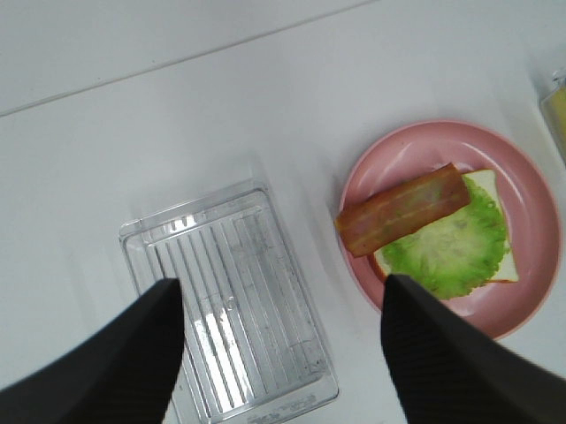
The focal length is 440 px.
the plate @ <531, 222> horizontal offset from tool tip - Right 24.5 centimetres
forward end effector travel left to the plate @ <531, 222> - 28.3 centimetres
